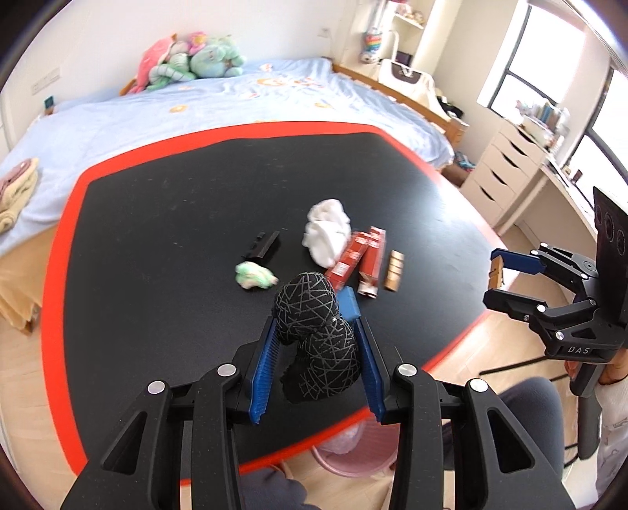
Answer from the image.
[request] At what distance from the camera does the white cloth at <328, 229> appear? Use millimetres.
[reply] 239 mm
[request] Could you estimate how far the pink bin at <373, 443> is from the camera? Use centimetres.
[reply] 45.9 cm
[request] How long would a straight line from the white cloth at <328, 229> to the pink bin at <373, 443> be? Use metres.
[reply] 0.534 m
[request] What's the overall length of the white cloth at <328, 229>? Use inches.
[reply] 2.9 in
